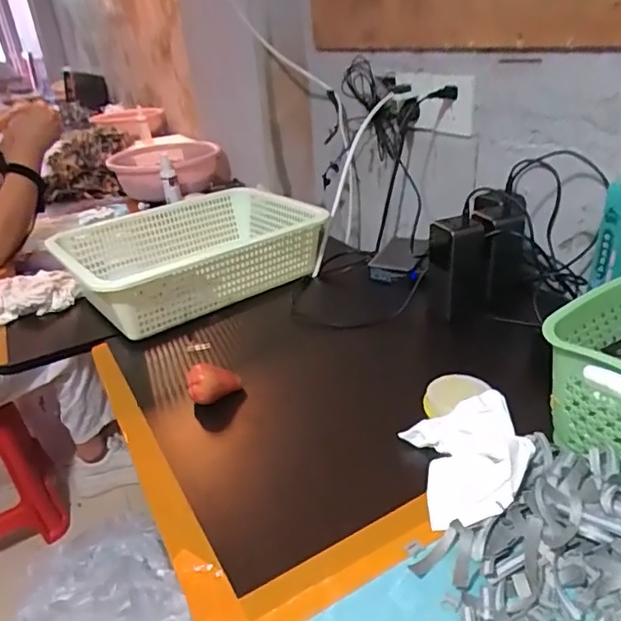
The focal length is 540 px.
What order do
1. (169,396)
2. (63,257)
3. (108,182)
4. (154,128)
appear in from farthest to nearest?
1. (154,128)
2. (108,182)
3. (63,257)
4. (169,396)

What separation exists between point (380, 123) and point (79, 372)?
84.6 cm

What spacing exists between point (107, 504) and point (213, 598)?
1.190m

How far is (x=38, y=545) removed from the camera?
127.7cm

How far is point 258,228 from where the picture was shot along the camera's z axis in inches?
38.49

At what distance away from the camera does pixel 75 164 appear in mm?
1290

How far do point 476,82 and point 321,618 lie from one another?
649mm

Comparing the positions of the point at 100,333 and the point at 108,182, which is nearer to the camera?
the point at 100,333

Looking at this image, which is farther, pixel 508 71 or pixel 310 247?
pixel 310 247

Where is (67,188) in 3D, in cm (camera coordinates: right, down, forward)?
(-56.8, -28.6, 125.6)

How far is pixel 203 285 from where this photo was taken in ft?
2.463

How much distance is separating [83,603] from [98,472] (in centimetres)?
46.9

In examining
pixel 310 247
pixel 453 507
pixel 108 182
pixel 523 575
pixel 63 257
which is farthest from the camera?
pixel 108 182

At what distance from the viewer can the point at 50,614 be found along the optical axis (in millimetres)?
1013

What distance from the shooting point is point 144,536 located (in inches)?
46.86

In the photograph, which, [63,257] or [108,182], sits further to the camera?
[108,182]

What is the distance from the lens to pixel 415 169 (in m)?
0.903

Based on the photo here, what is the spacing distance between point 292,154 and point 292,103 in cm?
15.4

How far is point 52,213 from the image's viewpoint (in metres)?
1.172

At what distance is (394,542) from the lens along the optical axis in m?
0.430

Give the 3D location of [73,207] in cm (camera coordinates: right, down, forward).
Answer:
(-53.1, -23.1, 120.2)

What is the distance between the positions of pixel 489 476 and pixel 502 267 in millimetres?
313

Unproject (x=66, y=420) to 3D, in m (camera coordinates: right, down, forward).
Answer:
(-0.605, 0.271, 1.328)
